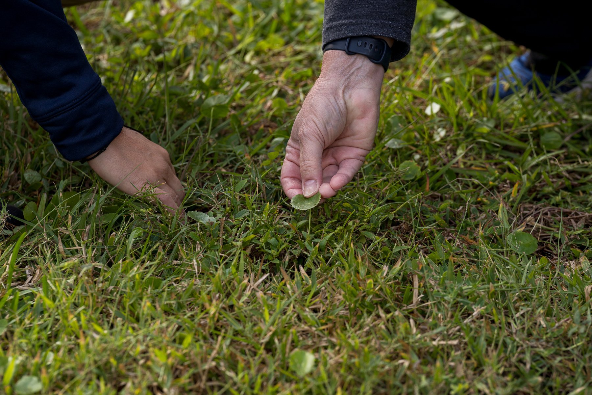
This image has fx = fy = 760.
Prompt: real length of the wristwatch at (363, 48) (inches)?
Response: approximately 2.6 inches

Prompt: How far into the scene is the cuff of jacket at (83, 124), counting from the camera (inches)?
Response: approximately 29.9 inches

